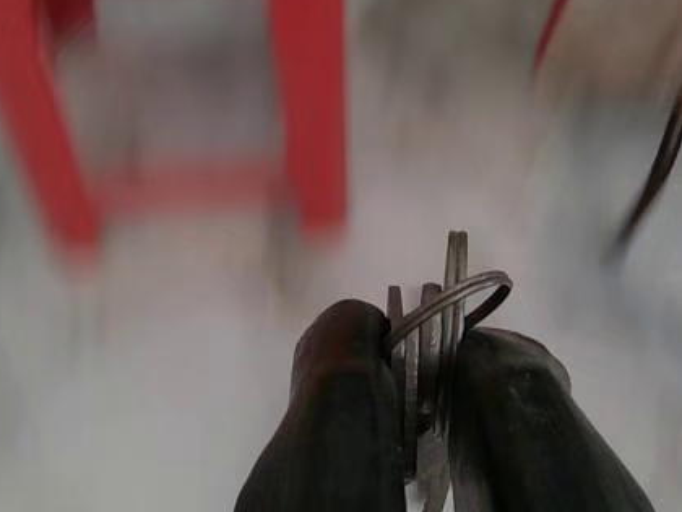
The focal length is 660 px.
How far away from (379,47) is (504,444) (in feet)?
3.08

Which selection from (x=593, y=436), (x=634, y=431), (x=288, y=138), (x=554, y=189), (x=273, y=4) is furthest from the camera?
(x=554, y=189)

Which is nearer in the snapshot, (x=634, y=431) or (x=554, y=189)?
(x=634, y=431)

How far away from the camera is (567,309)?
2.632ft

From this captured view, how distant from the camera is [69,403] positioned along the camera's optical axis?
741mm

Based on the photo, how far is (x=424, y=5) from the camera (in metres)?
0.99

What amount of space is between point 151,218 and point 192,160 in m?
0.09

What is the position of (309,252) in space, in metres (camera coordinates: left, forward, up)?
(0.038, 0.819, 0.003)

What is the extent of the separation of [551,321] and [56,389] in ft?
1.92

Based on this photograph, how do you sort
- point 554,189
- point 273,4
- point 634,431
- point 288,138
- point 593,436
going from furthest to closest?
point 554,189, point 634,431, point 288,138, point 273,4, point 593,436

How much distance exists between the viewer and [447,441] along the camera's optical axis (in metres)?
0.09

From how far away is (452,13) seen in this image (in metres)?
0.98

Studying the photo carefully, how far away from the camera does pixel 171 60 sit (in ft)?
2.98

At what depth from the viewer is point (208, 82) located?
2.988ft

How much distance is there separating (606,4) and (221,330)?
1.703 ft

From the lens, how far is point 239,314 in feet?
2.59

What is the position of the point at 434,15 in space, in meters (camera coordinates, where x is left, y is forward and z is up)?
(-0.136, 0.979, 0.347)

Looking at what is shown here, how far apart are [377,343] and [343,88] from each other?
543mm

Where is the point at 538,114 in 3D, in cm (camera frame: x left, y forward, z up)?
(-27.1, 91.2, 19.3)

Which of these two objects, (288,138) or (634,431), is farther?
(634,431)

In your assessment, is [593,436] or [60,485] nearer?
[593,436]

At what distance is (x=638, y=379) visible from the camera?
0.77m

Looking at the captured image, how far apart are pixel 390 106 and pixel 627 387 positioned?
0.47m
